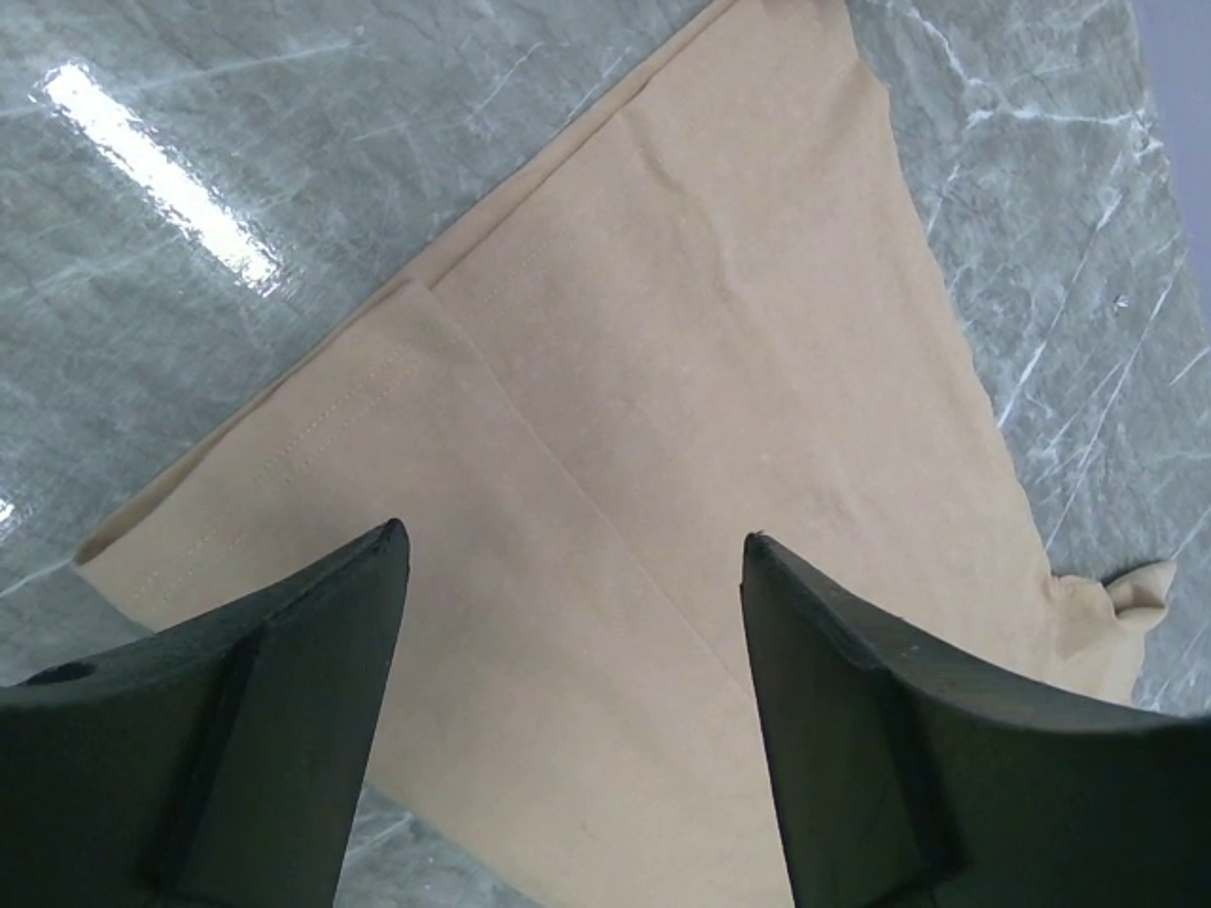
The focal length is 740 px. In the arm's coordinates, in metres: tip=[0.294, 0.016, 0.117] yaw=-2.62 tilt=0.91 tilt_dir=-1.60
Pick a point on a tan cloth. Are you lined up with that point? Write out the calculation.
Tan cloth: at (684, 341)
Where the gripper would land if lowered vertically: (401, 472)
Offset right in the image ~ 0.111 m
Offset up in the image ~ 0.042 m
Image right, in the arm's axes = (cos(yaw), sin(yaw)) = (cos(-2.62), sin(-2.62)) = (-0.867, -0.498)
Image up, in the arm's axes = (-sin(yaw), cos(yaw)) = (0.498, -0.867)
Move = offset right * image right + offset up * image up = 0.111 * (-0.867, -0.498) + 0.042 * (0.498, -0.867) = (-0.075, -0.092) m
Target = tip + move = (0.294, 0.016) + (-0.075, -0.092) = (0.219, -0.076) m
Distance to move = sqrt((-0.075)**2 + (-0.092)**2) = 0.119 m
Lined up (within 0.02 m)? 0.119 >= 0.02, so no
